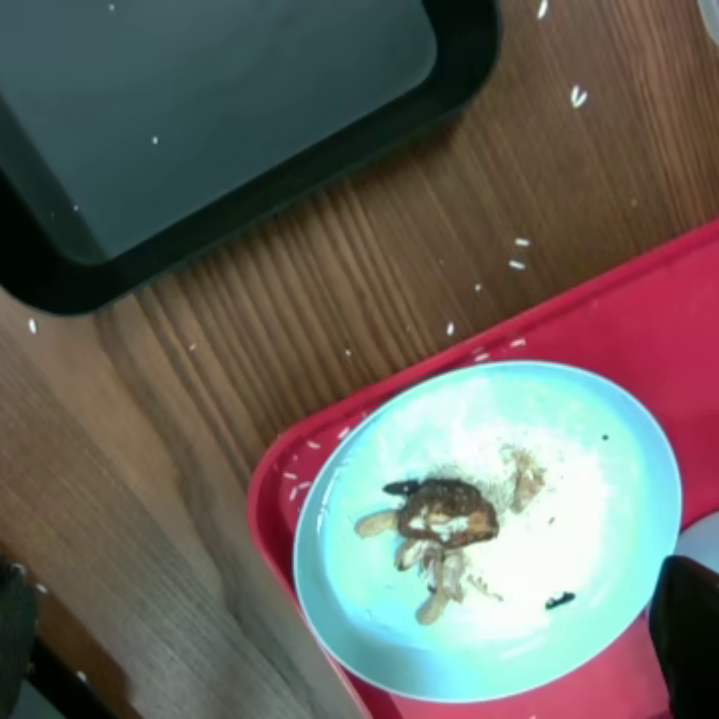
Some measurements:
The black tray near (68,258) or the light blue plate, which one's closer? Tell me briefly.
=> The black tray.
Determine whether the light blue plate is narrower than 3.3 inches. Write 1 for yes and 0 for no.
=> 0
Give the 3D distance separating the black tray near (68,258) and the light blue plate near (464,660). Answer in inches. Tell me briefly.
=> Somewhere around 10.7 inches.
